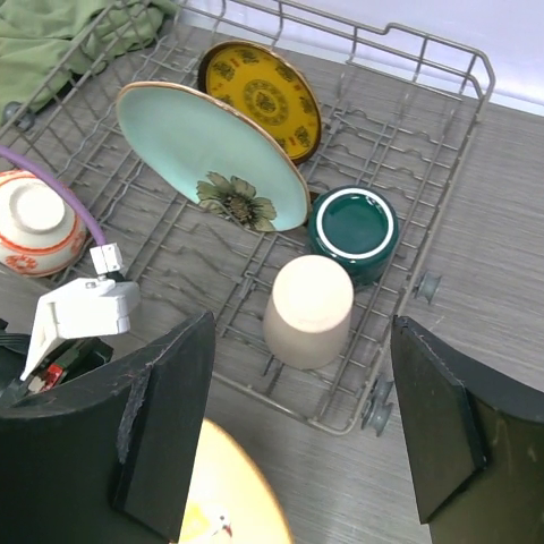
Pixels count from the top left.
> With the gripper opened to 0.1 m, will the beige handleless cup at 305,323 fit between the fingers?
yes
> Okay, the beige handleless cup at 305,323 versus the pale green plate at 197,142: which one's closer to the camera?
Pretty sure it's the beige handleless cup.
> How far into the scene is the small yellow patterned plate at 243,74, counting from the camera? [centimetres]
The depth is 46.4 cm.
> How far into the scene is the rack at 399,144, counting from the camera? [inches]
Around 21.5 in.
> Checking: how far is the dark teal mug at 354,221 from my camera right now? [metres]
Depth: 0.405 m.
